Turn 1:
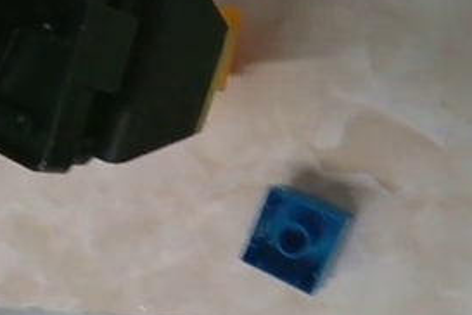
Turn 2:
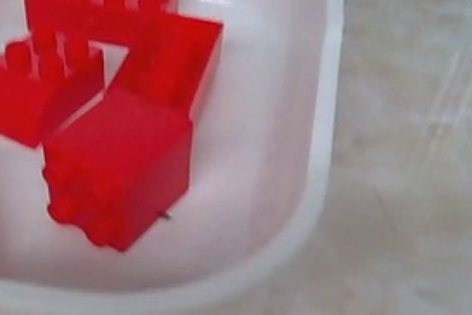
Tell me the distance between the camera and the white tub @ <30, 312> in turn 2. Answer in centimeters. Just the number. 13.2
